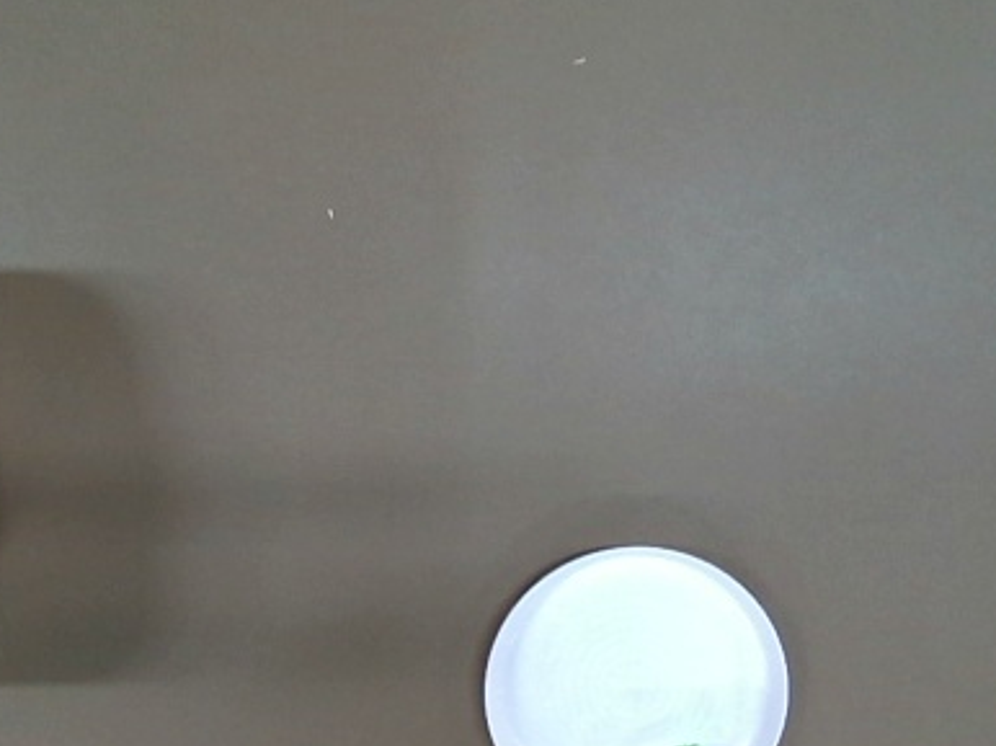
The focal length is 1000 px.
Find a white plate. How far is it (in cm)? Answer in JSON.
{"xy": [638, 651], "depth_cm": 61.3}
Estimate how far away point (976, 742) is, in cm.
62.1
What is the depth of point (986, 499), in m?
0.60
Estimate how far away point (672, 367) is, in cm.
59.2
